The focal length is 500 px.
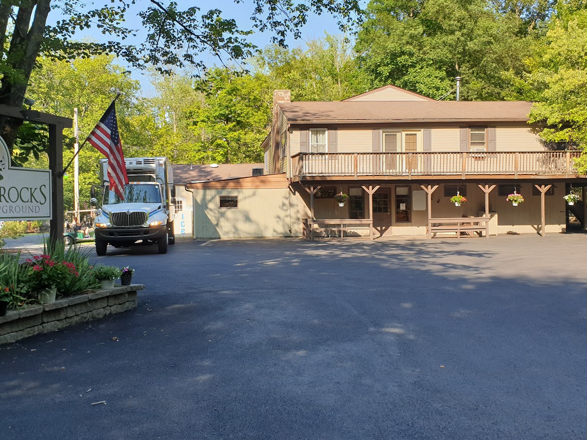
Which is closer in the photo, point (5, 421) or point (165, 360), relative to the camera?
point (5, 421)

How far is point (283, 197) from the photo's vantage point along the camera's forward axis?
26013 millimetres

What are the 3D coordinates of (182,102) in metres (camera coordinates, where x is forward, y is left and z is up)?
(48.54, 10.93, 11.54)

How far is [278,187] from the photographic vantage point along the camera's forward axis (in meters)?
25.9

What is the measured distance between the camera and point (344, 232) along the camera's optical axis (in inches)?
964

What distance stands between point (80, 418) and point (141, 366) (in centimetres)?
120

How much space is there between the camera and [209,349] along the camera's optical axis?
5.42 metres

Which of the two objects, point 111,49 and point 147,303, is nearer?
point 147,303

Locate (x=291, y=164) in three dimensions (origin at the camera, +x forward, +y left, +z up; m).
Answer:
(24.32, 0.10, 2.71)

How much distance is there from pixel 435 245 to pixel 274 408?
54.4 feet

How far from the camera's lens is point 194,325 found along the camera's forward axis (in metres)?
6.45

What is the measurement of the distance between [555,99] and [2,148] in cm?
2366

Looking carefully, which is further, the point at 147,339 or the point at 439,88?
the point at 439,88

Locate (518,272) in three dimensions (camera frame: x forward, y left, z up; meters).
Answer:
(11.75, -5.15, -1.19)

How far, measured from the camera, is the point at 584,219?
1100 inches

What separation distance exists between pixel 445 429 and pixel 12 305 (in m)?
4.94

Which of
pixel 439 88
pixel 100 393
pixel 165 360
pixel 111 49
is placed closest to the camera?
pixel 100 393

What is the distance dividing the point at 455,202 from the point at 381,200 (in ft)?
13.2

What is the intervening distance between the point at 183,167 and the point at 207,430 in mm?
32986

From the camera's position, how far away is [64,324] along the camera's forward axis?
20.6 ft

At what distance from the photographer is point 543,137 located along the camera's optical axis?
2467 cm

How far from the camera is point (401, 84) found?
39.9 metres

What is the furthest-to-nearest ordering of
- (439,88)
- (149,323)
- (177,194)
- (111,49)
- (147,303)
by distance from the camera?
(439,88) → (177,194) → (111,49) → (147,303) → (149,323)
